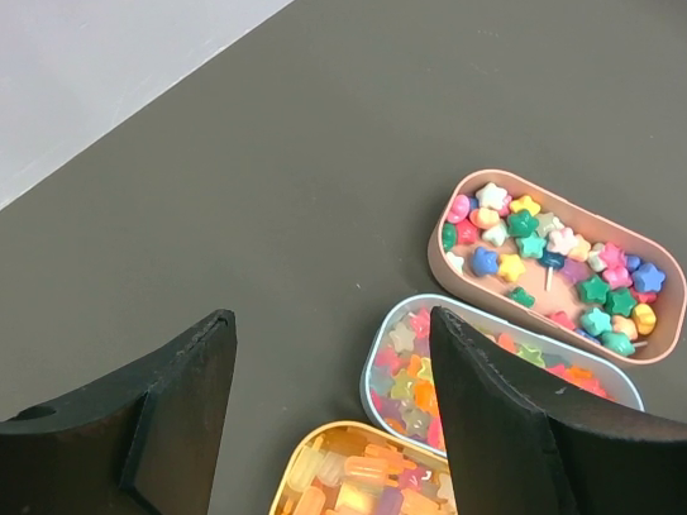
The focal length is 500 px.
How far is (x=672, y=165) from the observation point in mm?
467

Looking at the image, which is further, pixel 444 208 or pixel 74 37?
pixel 444 208

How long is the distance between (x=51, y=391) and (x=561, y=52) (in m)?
0.545

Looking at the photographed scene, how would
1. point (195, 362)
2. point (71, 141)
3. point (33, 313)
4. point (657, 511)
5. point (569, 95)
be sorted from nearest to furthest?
1. point (657, 511)
2. point (195, 362)
3. point (33, 313)
4. point (71, 141)
5. point (569, 95)

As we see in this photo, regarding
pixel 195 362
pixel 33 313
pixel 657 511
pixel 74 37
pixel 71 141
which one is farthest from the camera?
pixel 71 141

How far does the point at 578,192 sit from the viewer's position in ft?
1.458

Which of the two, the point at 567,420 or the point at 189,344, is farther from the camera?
the point at 189,344

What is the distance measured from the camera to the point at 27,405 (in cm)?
33.5

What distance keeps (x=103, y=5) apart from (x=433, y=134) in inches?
11.04

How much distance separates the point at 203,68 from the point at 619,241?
386mm

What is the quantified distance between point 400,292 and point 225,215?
0.505ft

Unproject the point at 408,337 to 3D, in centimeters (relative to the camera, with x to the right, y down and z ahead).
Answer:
(4.7, 5.8, 36.4)

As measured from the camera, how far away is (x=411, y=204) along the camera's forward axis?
422mm

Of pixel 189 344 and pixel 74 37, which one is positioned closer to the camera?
pixel 189 344

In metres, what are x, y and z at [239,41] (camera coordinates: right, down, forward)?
(-0.099, -0.205, 0.464)

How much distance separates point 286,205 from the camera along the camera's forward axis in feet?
1.341

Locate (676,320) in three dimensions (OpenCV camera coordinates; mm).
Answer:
(245, 47, 368)

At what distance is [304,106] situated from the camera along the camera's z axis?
445mm

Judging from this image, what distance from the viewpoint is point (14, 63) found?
1.028 feet

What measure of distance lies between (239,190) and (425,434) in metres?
0.238

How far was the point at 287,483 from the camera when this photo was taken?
0.309 meters

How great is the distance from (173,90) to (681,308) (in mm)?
449

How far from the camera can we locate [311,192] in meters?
0.416
